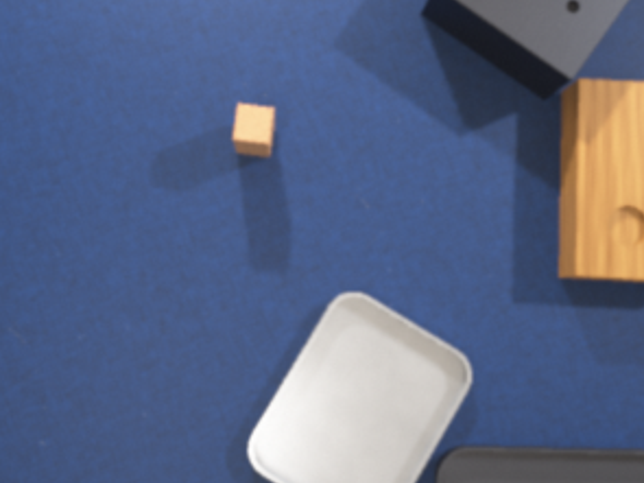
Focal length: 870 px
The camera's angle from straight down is 5 deg.
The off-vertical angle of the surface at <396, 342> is 90 deg.
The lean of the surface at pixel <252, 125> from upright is 90 deg.
